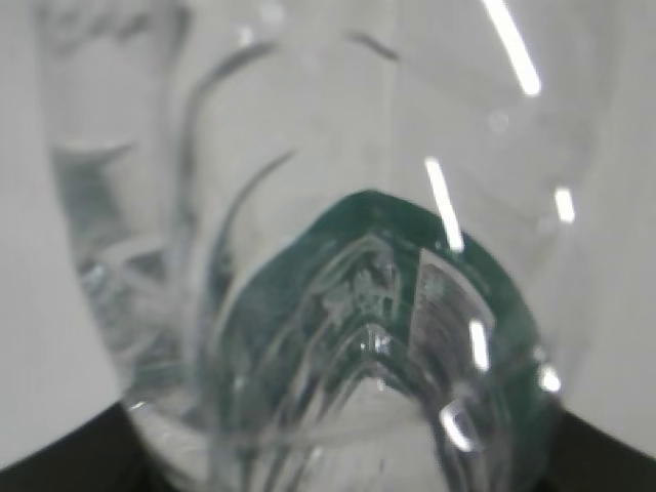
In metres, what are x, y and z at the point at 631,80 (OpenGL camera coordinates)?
(0.174, 0.085, -0.292)

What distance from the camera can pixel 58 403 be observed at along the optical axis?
362mm

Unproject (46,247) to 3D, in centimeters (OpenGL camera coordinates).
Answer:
(-20.6, -1.5, -36.9)

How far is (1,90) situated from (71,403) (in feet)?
0.715

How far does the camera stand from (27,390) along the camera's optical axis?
363 mm

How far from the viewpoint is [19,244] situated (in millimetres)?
353

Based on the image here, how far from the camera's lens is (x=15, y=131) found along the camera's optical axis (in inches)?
13.47

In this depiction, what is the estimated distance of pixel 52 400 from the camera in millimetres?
362

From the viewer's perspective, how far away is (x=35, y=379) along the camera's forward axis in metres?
0.363

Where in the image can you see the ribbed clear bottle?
(338, 204)

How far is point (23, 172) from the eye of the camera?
1.149ft

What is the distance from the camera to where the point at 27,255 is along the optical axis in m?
0.358
